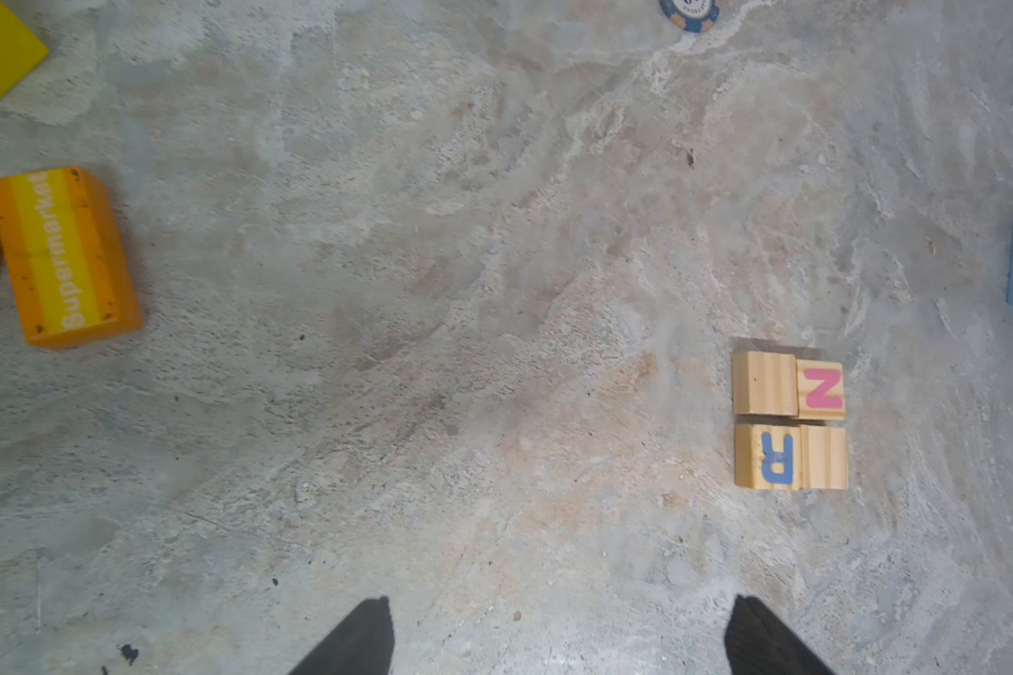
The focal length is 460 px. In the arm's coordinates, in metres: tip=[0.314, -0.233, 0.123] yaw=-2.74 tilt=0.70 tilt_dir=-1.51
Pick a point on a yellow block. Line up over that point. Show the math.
Yellow block: pixel (71, 282)
Going straight down, the gripper lands at: (486, 529)
Offset right in the picture ≈ -0.152 m
Offset up in the picture ≈ 0.090 m
Picture right, in the arm's axes = (cos(yaw), sin(yaw)) = (cos(-2.74), sin(-2.74)) = (-0.920, -0.391)
Picture up, in the arm's axes = (-sin(yaw), cos(yaw)) = (0.391, -0.920)
Move = offset right * picture right + offset up * picture up = -0.152 * (-0.920, -0.391) + 0.090 * (0.391, -0.920) = (0.175, -0.023) m
Goal = tip + move = (0.314, -0.233) + (0.175, -0.023) = (0.489, -0.256) m
Distance to move = sqrt(0.175^2 + (-0.023)^2) = 0.177 m
Lined up before the move (within 0.02 m)? 0.177 >= 0.02, so no
